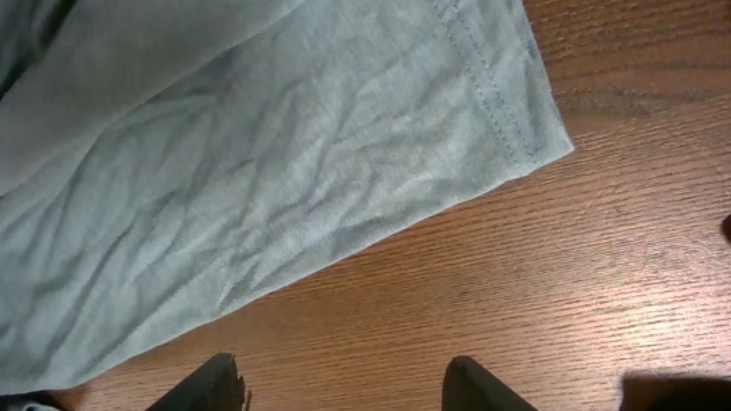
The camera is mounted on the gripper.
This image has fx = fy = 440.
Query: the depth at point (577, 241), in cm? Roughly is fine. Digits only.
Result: 17
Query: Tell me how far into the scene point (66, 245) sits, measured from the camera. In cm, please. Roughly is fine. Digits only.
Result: 20
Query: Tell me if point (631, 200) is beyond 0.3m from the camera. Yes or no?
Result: No.
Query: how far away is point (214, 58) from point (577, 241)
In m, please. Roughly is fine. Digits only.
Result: 0.16
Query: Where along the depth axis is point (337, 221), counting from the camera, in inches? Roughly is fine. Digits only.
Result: 7
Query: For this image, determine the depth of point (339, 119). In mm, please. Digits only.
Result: 171
